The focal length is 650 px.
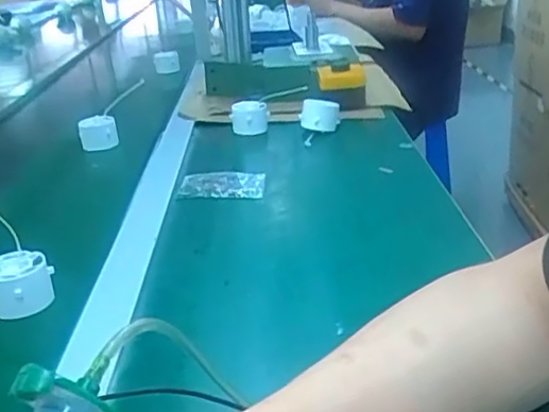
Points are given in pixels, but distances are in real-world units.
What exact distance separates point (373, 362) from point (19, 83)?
2003 millimetres

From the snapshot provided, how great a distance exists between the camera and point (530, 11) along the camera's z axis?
2.00 m

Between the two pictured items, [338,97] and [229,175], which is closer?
[229,175]

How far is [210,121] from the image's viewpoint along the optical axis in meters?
0.95

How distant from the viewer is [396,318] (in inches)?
14.57

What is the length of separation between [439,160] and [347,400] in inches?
76.57

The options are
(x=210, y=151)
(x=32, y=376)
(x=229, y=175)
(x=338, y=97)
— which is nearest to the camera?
(x=32, y=376)

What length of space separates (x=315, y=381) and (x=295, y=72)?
74.4 centimetres

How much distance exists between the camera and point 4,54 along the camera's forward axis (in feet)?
6.46

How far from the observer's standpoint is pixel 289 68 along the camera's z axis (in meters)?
1.02

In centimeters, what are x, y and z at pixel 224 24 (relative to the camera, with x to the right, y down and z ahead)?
(-8.5, -30.7, 110.7)

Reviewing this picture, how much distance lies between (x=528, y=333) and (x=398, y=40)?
1.50 meters

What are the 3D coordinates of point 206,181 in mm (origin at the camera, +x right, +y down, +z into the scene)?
(-78, -29, 752)

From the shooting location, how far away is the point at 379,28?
5.686 ft

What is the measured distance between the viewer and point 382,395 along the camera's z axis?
0.33 metres

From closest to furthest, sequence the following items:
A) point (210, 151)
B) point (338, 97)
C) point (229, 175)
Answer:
point (229, 175) → point (210, 151) → point (338, 97)

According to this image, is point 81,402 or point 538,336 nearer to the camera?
point 81,402

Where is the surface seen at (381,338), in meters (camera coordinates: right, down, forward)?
(0.058, 0.072, 0.353)

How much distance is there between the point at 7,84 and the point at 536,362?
204.9 centimetres

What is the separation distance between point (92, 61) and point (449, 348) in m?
1.78

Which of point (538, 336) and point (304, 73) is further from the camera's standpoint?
point (304, 73)

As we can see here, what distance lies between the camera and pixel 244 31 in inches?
44.92

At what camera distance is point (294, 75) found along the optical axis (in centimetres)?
101.9
